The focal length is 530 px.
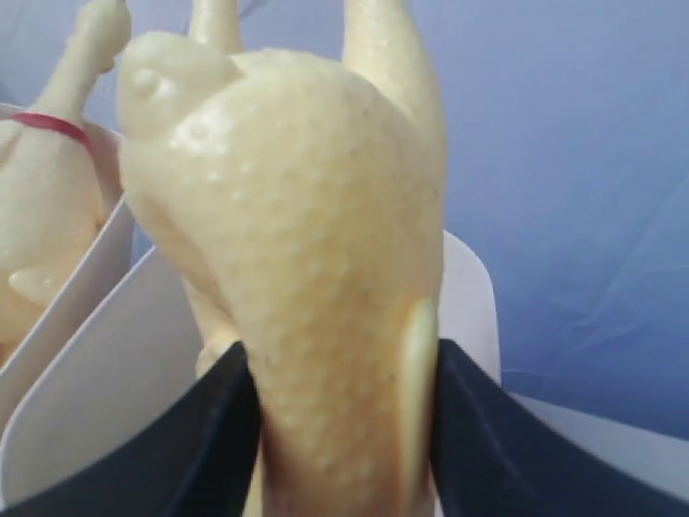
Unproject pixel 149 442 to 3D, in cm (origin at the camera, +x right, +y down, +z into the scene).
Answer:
(-2.8, 3.0, 7.7)

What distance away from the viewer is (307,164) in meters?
0.088

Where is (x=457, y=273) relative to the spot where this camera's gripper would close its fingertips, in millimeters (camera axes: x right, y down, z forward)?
(71, -9, 207)

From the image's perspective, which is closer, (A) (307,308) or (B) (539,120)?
(A) (307,308)

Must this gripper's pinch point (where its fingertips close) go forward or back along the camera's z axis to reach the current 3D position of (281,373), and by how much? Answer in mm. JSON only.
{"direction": "back", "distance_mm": 27}

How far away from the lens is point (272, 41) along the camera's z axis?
0.452m

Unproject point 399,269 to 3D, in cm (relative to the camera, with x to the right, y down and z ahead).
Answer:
(1.0, 0.6, 9.6)

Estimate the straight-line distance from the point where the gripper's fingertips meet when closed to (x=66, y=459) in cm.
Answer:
13.8

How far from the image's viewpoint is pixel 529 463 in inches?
2.75

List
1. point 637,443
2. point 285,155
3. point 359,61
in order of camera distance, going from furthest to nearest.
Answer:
point 637,443, point 359,61, point 285,155

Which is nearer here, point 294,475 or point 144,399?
point 294,475

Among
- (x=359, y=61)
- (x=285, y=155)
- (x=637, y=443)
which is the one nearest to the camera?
(x=285, y=155)

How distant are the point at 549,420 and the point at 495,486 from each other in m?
0.404

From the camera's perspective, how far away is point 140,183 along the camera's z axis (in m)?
0.094

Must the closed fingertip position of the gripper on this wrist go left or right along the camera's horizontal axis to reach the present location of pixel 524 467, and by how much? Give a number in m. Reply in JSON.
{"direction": "right", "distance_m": 0.024}

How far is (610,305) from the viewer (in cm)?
51.7

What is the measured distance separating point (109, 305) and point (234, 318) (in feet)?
0.533

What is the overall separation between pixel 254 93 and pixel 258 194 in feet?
0.060

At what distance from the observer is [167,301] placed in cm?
28.4

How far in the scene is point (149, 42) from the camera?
92 millimetres

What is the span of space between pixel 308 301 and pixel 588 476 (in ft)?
0.154

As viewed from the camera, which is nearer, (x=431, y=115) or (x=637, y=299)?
(x=431, y=115)

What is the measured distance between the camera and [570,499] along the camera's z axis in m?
0.061

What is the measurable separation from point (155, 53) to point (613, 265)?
49.2 centimetres

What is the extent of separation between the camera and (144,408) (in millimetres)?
273

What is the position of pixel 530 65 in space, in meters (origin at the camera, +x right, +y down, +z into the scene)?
(0.144, -0.131, 0.409)

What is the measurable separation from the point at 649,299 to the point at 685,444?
0.424 feet
